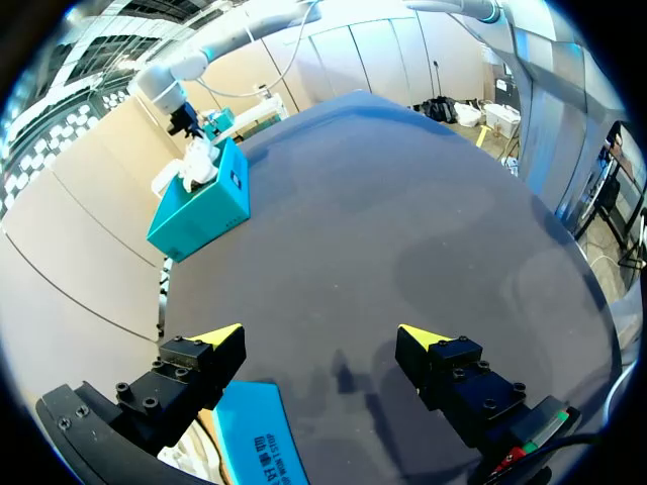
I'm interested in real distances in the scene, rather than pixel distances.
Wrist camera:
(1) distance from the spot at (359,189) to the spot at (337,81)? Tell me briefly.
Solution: 2036 millimeters
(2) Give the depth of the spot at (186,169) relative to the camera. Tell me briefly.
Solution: Somewhere near 528 millimeters.
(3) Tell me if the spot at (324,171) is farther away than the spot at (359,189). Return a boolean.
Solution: true
